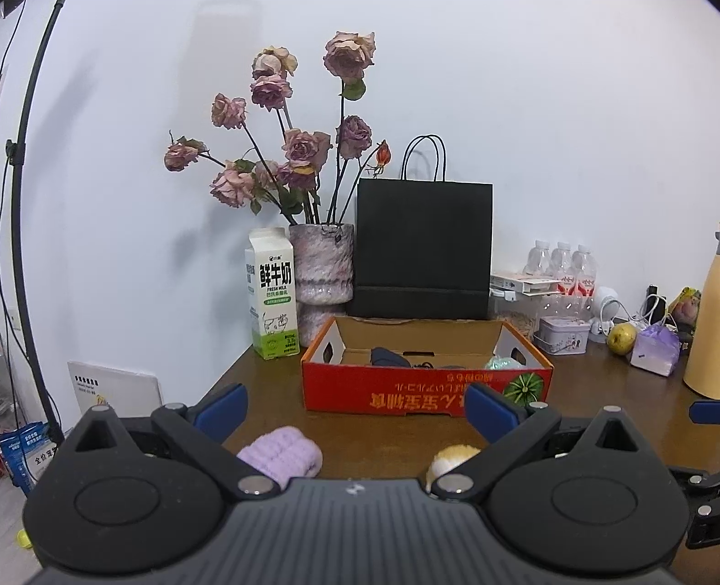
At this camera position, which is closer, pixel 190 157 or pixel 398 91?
pixel 190 157

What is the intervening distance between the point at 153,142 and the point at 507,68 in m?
0.882

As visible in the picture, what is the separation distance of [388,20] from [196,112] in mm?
509

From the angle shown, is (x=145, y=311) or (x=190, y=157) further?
(x=145, y=311)

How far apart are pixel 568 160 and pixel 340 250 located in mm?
588

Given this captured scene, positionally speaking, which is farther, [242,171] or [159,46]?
[159,46]

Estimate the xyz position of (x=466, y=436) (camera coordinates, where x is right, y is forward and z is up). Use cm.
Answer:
(12.7, 36.5, -17.0)

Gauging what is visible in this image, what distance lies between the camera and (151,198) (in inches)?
28.11

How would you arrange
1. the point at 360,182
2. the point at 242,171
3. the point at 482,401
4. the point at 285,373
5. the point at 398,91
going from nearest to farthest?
the point at 482,401 → the point at 242,171 → the point at 285,373 → the point at 360,182 → the point at 398,91

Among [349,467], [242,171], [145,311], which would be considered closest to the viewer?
[349,467]

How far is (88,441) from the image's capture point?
0.213 feet

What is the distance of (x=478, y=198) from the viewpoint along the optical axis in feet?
1.892

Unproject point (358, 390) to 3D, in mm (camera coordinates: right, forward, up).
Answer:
(-1, 409, -120)

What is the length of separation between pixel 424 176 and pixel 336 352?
16.06 inches

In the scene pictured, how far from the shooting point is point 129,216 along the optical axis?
723 millimetres

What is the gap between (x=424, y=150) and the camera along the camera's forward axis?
67.8 centimetres

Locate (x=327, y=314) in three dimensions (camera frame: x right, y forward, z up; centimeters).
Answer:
(-6.0, 63.5, -4.0)

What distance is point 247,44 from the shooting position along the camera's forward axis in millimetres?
635

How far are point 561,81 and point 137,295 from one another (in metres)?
1.219

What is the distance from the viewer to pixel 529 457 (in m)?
0.071

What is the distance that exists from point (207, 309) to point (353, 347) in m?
0.380

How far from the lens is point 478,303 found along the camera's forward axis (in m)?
0.612

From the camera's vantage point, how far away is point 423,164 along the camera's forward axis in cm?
68.4
